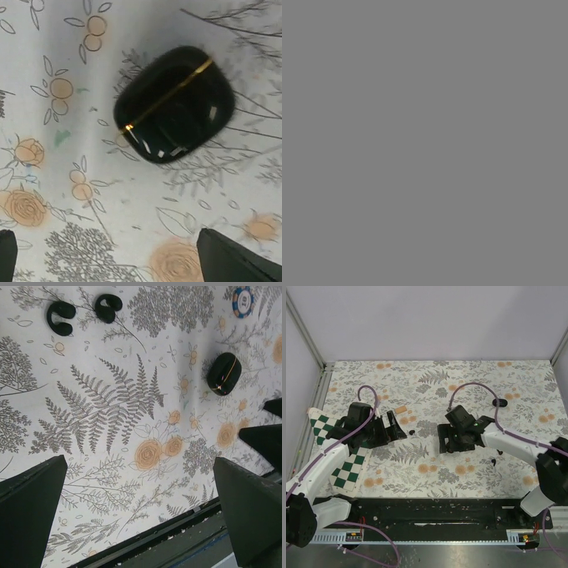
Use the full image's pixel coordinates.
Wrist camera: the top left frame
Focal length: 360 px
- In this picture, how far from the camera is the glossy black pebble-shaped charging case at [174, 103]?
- approximately 15.9 cm
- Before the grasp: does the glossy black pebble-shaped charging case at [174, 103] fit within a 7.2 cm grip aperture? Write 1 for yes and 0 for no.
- 1
